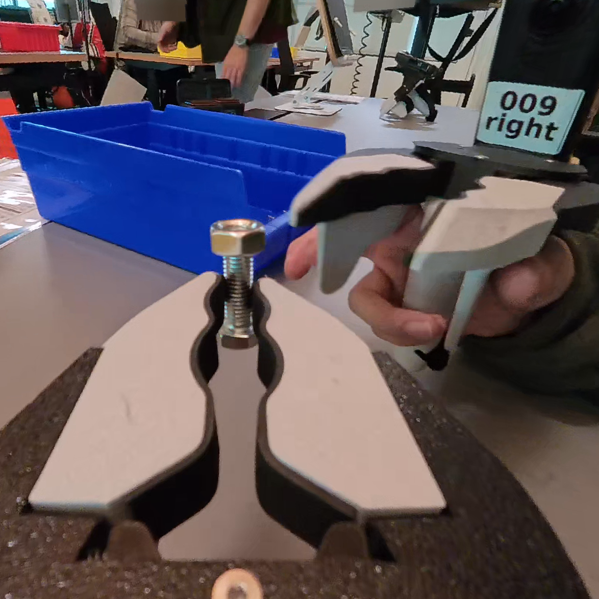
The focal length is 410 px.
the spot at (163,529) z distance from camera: 0.066m.
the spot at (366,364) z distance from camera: 0.093m.
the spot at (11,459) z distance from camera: 0.062m.
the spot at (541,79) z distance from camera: 0.210m.
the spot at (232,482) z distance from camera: 0.194m.
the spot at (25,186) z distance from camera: 0.499m.
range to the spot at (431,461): 0.073m.
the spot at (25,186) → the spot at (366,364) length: 0.579m.
